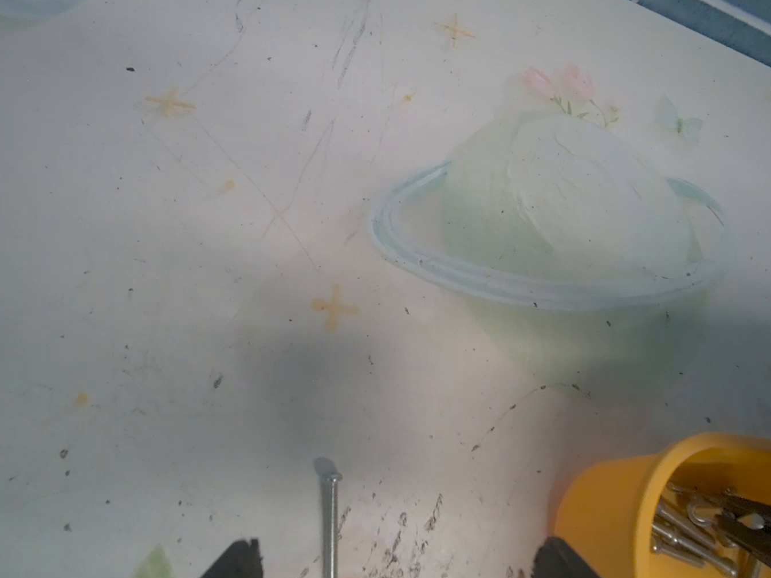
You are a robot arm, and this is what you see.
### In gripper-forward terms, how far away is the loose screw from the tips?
~0.049 meters

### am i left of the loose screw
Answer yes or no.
no

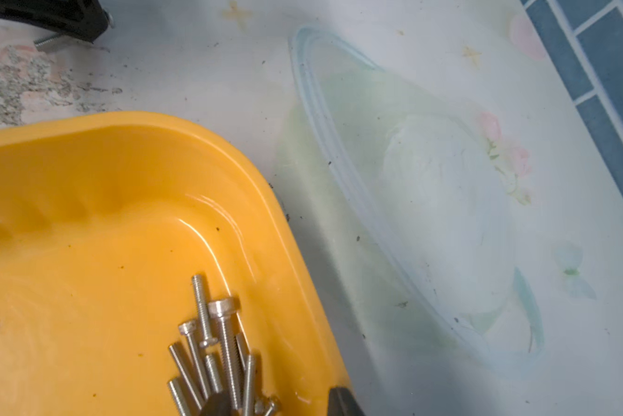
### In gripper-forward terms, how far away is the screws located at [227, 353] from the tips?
~0.050 meters

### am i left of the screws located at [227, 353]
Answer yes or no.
no

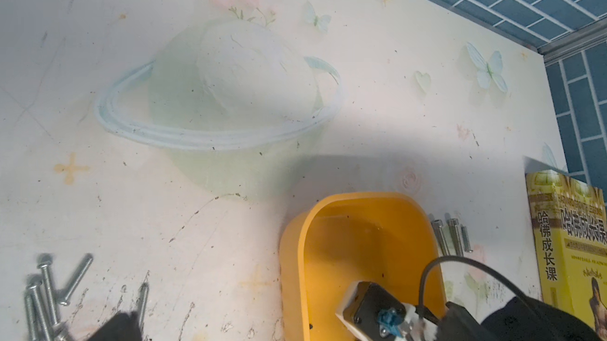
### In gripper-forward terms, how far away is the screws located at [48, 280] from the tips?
~0.101 meters

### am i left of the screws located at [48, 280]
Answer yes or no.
no

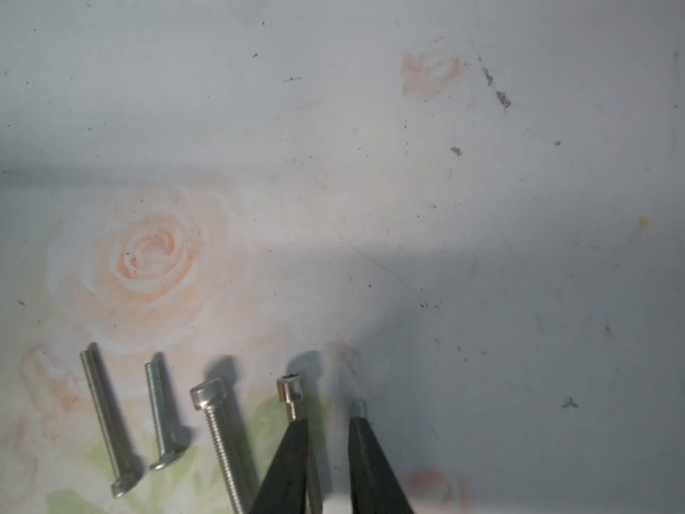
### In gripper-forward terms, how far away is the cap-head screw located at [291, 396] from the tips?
~0.016 meters

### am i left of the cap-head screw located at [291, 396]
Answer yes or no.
no

